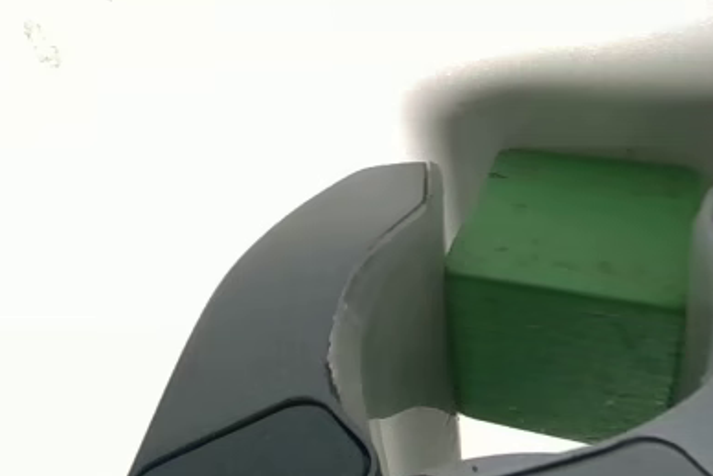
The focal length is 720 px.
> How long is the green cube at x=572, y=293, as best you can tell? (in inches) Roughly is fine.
2
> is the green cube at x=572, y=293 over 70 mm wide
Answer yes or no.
no
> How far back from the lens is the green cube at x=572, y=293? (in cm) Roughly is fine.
11
